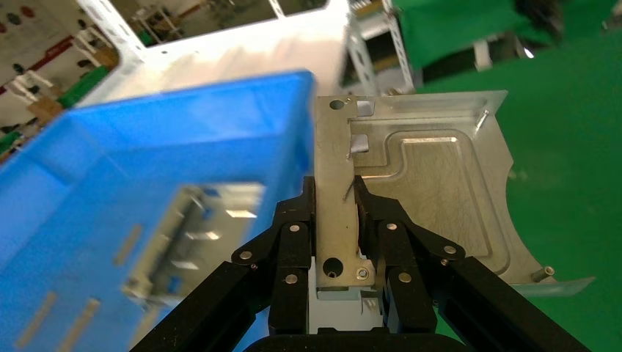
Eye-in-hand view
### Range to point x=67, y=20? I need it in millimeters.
4140 millimeters.

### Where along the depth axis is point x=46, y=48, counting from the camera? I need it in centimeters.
398.8 centimeters.

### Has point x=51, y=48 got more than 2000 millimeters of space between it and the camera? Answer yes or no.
Yes.

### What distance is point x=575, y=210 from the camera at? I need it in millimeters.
429 millimeters.

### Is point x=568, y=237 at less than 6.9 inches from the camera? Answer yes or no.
No.

